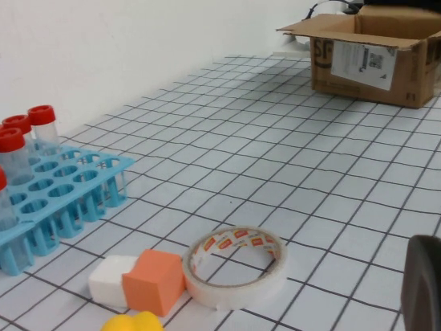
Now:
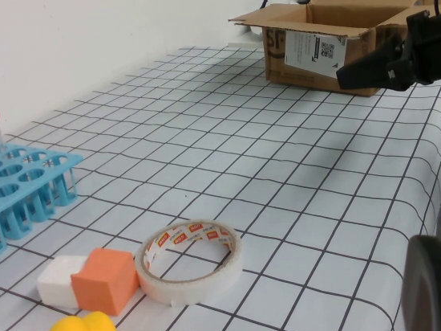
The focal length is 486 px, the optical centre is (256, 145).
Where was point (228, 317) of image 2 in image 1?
[273, 325]
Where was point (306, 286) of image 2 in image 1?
[352, 298]
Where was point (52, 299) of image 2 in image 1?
[102, 297]
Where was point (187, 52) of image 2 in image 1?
[232, 60]
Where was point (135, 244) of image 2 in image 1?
[181, 247]
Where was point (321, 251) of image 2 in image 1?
[366, 264]
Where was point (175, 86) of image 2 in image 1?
[221, 93]
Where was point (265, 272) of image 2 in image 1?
[309, 282]
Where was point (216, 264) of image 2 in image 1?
[260, 271]
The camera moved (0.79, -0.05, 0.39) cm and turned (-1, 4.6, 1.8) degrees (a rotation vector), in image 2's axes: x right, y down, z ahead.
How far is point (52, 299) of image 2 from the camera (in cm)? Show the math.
In image 1: (102, 297)
Lens distortion: small
Without the rotation = (102, 297) rotated by (1, -4.6, -1.8) degrees = (64, 297)
Disparity in x = 64 − 52 = 12 px
Pixels from centre = 64 − 256 = -192 px
Depth = (focal length × move right − pixels from centre × move ahead) ÷ disparity = (486 × 0.79 − (-192) × 0.39) ÷ 12 = (383.94 − (-74.88)) ÷ 12 = 458.82 ÷ 12 = 38.2 cm
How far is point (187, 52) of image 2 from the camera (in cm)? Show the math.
In image 1: (232, 60)
Lens distortion: small
Without the rotation = (232, 60) rotated by (1, -4.6, -1.8) degrees = (190, 52)
Disparity in x = 190 − 187 = 3 px, too small to triangulate
Depth ≈ 114.0 cm
